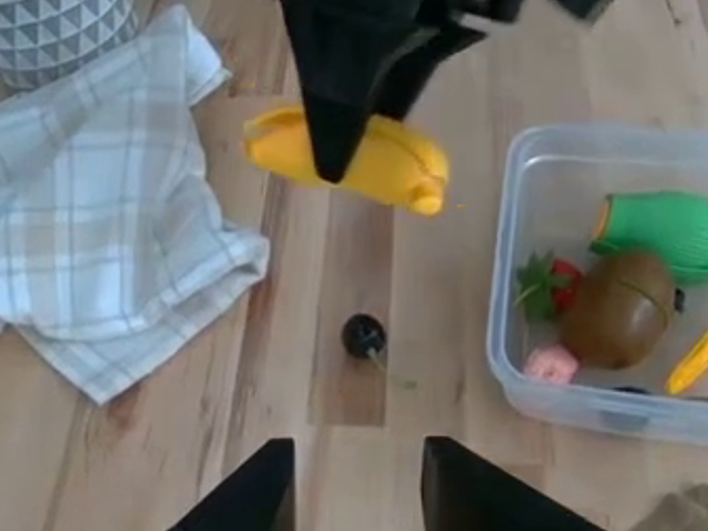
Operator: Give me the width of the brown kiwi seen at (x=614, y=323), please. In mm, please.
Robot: I'd put it at 46 mm.
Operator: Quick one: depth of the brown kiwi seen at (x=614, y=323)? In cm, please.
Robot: Roughly 34.0 cm from the viewpoint.
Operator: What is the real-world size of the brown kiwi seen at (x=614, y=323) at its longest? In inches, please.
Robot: About 2.6 in, I think.
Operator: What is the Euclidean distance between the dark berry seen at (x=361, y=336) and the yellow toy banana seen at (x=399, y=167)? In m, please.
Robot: Roughly 0.130 m in a straight line.
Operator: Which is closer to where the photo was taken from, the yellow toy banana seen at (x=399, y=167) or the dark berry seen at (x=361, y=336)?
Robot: It's the yellow toy banana.
